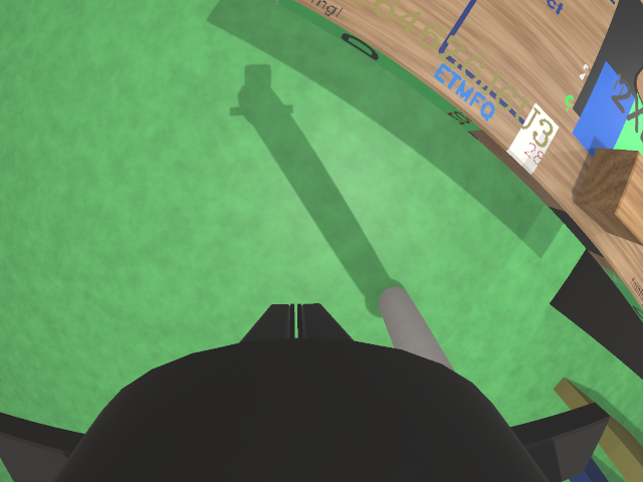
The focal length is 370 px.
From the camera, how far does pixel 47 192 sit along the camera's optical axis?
87.9 cm

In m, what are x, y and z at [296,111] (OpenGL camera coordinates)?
(-0.056, 0.316, -0.856)

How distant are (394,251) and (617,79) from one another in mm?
765

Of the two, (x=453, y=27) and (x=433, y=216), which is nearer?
(x=453, y=27)

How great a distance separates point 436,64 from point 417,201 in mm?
739

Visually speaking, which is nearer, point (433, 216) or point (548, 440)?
point (548, 440)

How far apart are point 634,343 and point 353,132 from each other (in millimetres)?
889

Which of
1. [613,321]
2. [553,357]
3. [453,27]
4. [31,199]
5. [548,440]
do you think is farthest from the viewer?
[553,357]

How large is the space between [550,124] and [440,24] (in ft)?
0.33

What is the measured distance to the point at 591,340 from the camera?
105.1cm

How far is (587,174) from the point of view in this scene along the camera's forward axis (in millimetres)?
215

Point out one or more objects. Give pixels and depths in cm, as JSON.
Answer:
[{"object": "cube", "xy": [622, 194], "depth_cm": 17.6}]

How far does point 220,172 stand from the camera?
887 mm

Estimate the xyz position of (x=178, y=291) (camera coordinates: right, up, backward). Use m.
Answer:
(-0.400, -0.144, -0.963)

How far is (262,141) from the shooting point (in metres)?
0.87

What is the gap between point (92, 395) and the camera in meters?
1.06

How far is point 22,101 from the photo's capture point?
0.80m

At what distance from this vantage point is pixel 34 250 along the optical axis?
0.92m
